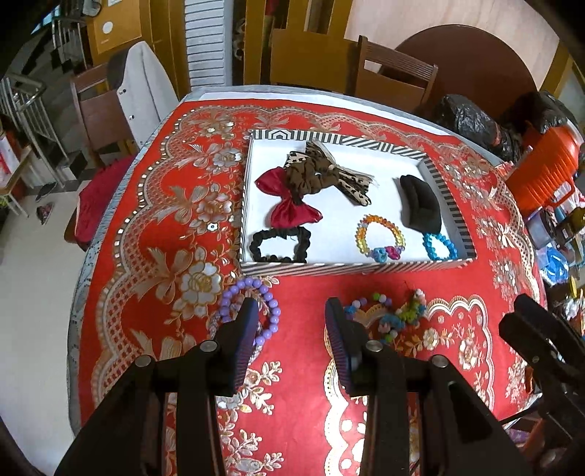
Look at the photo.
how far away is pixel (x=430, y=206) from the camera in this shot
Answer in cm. 28.6 cm
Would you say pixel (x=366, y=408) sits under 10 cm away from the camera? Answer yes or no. no
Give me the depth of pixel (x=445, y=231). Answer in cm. 31.2 cm
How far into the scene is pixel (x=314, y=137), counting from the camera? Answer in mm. 335 mm
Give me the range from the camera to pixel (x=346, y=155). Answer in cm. 36.0 cm
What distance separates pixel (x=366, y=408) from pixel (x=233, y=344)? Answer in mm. 198 mm
